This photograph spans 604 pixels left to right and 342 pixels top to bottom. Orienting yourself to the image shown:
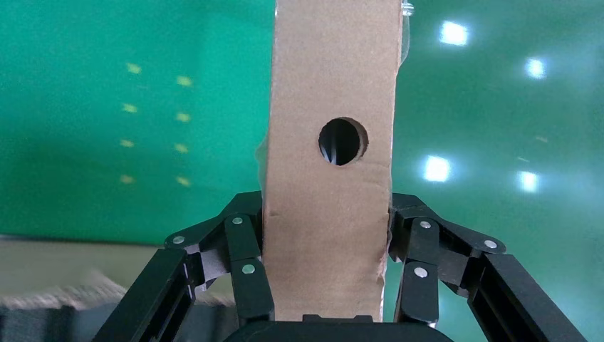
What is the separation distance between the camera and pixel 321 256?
124mm

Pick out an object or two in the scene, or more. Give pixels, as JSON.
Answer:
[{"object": "box", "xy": [331, 206]}]

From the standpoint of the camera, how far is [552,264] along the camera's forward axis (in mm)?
572

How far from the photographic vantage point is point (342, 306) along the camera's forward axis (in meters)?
0.125

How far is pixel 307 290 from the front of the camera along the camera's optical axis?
124mm

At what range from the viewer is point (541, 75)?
0.593 m

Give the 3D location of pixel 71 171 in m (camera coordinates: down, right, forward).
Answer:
(-0.004, -0.293, 0.387)

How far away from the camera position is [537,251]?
0.570 metres

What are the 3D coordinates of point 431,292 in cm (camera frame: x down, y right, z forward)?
(3.2, 3.5, 8.3)

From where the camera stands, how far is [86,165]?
1.286 feet

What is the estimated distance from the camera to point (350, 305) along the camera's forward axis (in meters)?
0.125
